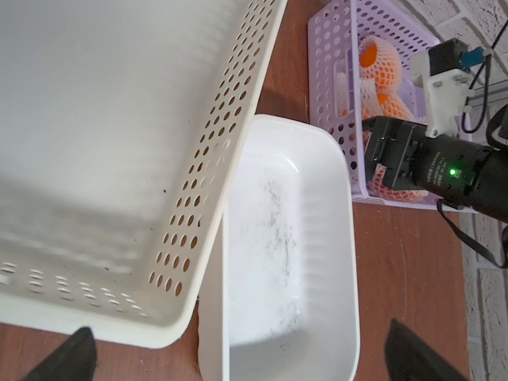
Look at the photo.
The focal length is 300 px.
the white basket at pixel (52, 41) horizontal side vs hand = left
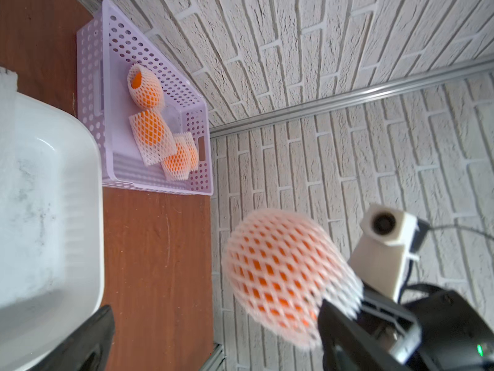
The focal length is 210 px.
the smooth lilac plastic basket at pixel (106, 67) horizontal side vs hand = left
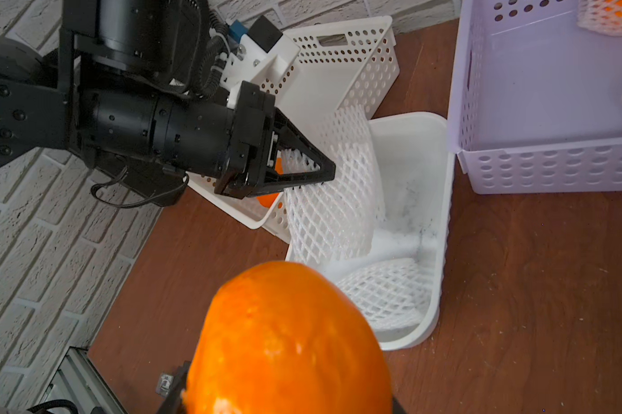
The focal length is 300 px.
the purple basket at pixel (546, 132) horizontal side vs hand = right
